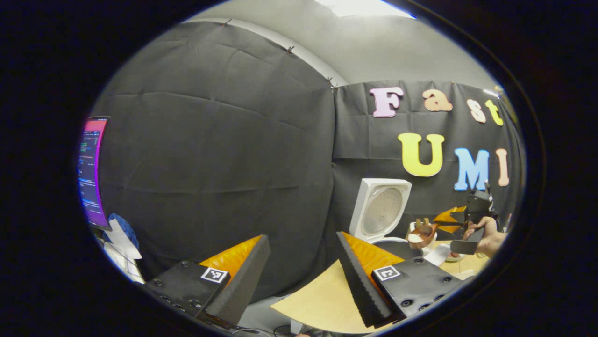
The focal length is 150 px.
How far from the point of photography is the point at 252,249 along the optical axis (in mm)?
113

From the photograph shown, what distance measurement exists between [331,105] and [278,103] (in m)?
0.673

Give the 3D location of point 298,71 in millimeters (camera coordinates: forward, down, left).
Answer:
(915, -871, 10)

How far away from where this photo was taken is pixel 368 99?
109.0 centimetres

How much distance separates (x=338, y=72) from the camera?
2.587 m

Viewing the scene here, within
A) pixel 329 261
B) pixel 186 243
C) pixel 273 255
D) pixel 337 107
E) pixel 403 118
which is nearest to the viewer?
pixel 186 243

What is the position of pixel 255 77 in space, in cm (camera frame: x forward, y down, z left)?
(62.8, -56.7, 23.7)

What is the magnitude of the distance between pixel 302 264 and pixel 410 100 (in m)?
1.742

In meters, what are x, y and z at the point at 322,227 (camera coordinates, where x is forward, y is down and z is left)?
(1.132, 0.522, -0.184)

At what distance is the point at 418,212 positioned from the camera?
0.723 metres

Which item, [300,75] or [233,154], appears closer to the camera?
[233,154]

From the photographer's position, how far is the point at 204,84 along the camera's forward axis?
426 mm

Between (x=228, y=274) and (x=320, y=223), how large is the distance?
113.3 cm

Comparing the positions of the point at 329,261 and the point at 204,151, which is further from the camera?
the point at 329,261

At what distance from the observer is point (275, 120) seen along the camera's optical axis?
2.558ft

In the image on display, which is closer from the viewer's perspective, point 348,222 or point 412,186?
point 412,186

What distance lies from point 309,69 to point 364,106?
24.21 inches

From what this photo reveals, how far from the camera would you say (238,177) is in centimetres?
62.3

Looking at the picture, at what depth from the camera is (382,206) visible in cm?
46.3

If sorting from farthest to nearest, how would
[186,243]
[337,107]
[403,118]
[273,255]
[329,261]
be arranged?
1. [337,107]
2. [329,261]
3. [403,118]
4. [273,255]
5. [186,243]

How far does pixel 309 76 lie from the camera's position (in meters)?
1.011

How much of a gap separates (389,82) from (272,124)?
1.189m

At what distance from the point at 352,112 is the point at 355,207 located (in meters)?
1.054
